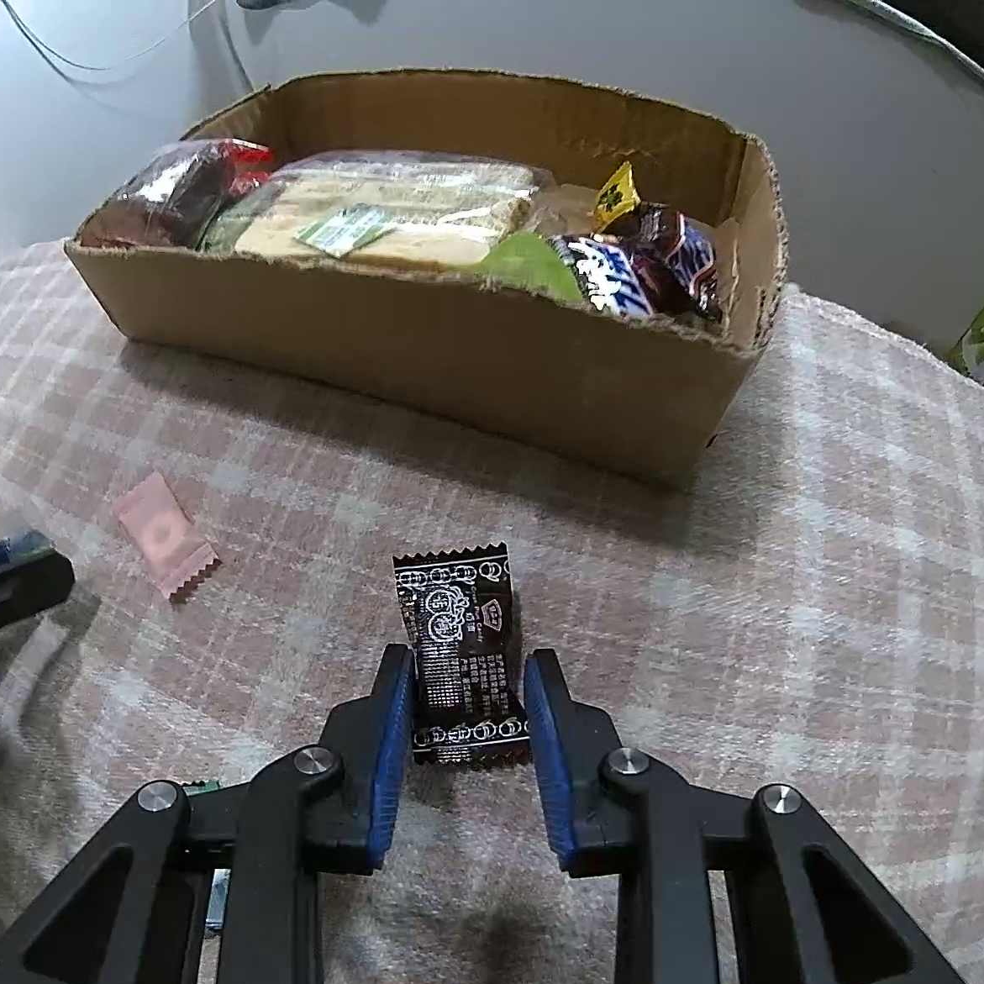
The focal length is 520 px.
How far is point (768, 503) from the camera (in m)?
0.147
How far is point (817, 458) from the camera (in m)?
0.152
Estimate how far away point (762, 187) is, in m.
0.134
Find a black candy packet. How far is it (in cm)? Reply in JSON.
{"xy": [458, 604], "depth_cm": 12.2}
